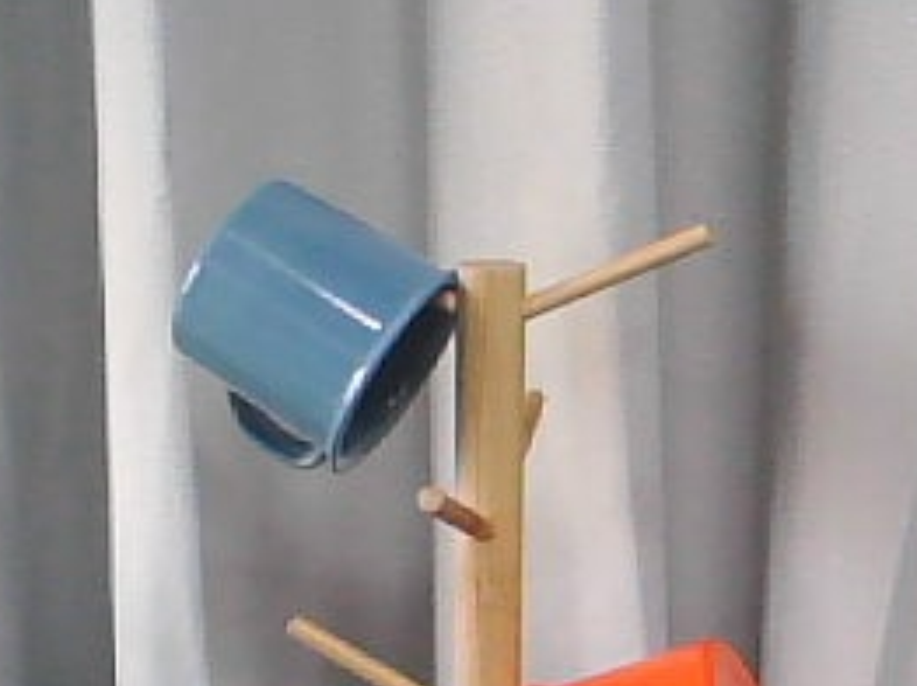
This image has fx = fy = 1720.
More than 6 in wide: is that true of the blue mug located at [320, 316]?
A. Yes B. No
B.
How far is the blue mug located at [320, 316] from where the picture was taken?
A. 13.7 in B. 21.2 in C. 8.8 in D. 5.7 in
B.
